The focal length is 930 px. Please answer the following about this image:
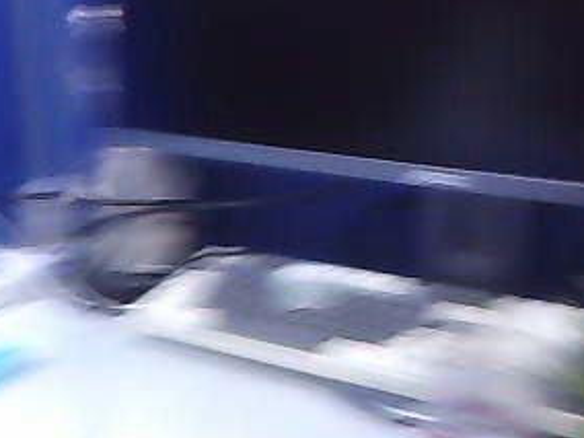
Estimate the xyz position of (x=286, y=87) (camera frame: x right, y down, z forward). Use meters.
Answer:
(-0.004, -0.101, 0.727)

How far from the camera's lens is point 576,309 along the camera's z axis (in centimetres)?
76.3

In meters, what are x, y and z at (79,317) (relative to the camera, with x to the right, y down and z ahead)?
(-0.207, 0.096, 0.893)

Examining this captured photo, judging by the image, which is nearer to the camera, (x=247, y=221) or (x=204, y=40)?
(x=204, y=40)

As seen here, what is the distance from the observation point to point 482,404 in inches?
25.40

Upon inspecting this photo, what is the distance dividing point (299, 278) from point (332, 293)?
3.2cm

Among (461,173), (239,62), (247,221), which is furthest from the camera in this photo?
(247,221)

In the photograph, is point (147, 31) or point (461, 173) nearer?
point (461, 173)

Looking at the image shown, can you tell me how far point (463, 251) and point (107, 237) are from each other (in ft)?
1.12

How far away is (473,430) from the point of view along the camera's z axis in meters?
0.60

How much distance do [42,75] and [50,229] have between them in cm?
19.8

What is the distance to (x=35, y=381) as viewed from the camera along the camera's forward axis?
764 mm

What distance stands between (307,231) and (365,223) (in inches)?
2.46

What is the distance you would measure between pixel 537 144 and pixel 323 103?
0.529ft

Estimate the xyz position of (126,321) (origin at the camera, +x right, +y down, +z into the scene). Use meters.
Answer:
(-0.158, 0.098, 0.882)

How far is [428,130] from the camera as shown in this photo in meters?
0.68

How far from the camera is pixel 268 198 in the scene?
93.8 centimetres

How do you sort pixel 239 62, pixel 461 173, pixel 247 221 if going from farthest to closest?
1. pixel 247 221
2. pixel 239 62
3. pixel 461 173

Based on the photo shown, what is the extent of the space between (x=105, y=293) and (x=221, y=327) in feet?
0.53

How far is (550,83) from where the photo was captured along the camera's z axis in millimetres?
634

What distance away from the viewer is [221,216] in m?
0.97

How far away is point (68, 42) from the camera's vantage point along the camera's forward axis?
1062mm
